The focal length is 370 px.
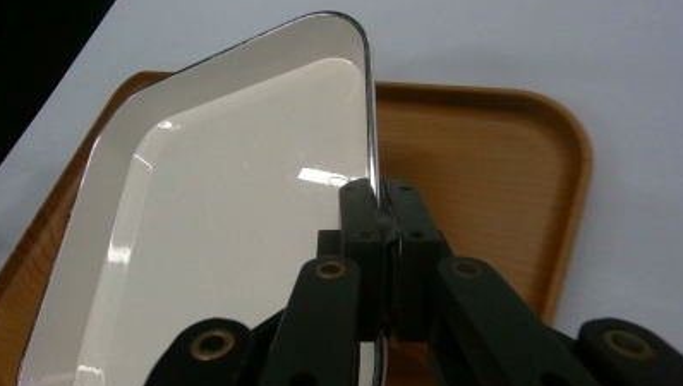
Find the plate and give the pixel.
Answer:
(218,206)

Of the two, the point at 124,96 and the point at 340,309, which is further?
the point at 124,96

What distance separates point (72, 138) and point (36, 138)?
8.6 cm

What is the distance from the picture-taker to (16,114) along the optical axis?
470mm

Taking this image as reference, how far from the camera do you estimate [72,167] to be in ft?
1.080

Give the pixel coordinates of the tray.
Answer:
(495, 170)

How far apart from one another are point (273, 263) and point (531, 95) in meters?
0.124

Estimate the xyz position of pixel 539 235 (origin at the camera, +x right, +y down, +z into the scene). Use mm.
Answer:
(73, 16, 137)

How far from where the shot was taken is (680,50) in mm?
141

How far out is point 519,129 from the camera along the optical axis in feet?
0.509

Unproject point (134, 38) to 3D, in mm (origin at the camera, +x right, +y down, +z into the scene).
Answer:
(-229, -171, 409)

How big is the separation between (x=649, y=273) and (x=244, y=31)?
30.1 centimetres

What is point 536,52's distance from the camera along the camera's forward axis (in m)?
0.169

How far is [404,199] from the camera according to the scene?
96 millimetres

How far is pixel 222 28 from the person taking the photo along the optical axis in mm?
324

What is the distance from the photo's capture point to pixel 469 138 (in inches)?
6.49

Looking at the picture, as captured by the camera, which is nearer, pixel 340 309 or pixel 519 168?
pixel 340 309

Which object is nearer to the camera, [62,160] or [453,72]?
[453,72]

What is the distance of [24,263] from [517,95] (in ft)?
1.267
